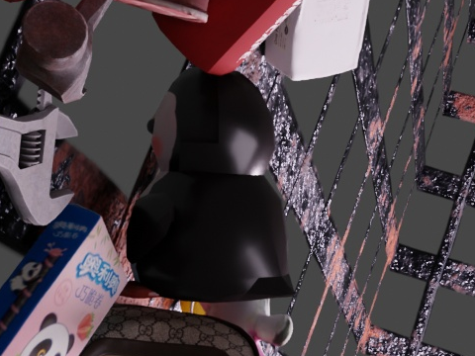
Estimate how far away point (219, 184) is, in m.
0.65
